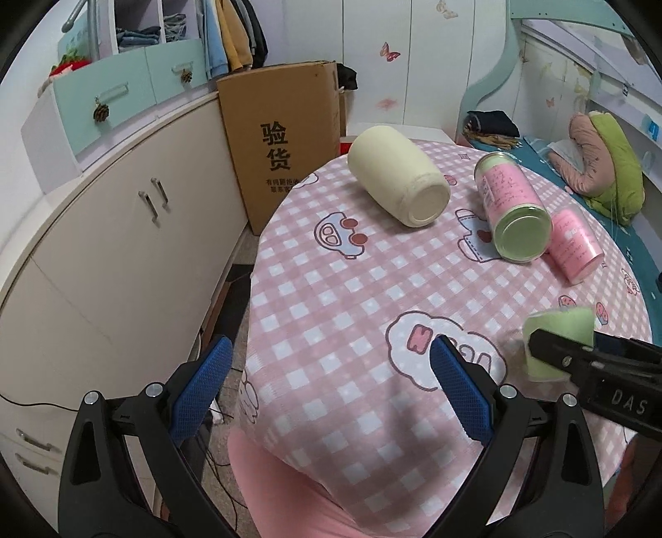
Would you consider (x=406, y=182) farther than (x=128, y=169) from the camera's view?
No

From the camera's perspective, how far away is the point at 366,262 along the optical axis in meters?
0.221

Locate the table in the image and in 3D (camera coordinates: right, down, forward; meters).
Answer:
[331, 290], at (0.000, 0.019, 0.203)

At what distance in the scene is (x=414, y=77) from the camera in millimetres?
1173

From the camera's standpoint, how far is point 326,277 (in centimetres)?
21.1

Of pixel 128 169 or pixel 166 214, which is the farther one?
pixel 166 214

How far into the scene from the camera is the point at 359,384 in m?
0.150

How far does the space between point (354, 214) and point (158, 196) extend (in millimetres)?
644

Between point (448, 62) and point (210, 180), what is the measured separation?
1499mm

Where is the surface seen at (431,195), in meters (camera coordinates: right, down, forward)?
(0.091, -0.065, 0.213)

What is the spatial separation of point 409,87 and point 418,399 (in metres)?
1.670

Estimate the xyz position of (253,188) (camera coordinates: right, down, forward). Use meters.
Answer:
(-0.364, -0.360, 1.103)

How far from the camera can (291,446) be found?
0.124 meters

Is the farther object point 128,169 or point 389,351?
point 128,169

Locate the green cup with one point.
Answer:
(557, 331)

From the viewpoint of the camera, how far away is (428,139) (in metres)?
1.236

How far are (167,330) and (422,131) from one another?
1628 millimetres

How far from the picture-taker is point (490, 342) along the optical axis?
0.161 meters

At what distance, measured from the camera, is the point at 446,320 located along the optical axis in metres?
0.178
